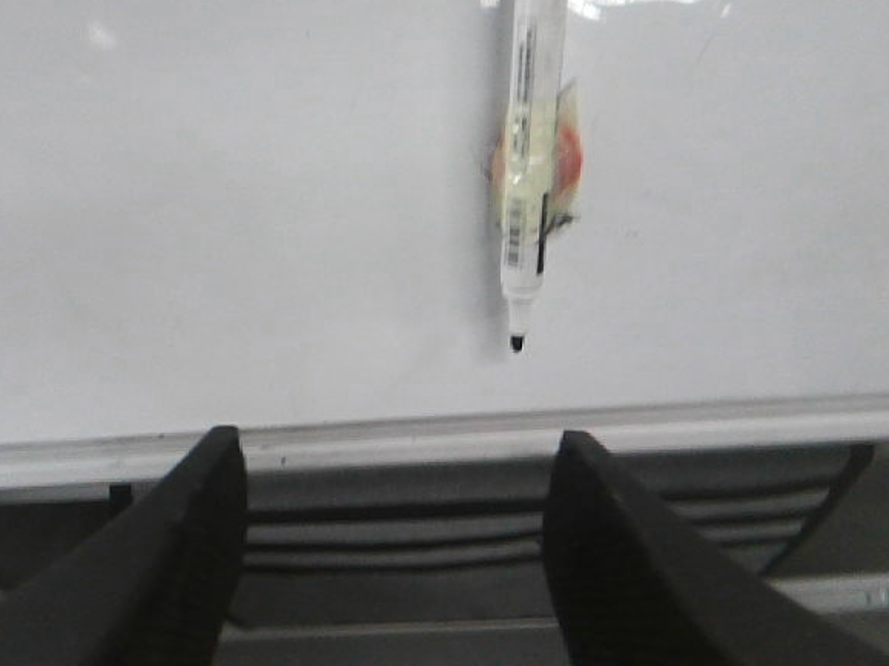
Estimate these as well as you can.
From the camera's own point of view, is the whiteboard located at x=198, y=148 toward its right or left?
[a] left
[b] right
-> a
Is the whiteboard located at x=198, y=148 closest to the right or left edge of the photo?
[a] right
[b] left
-> b
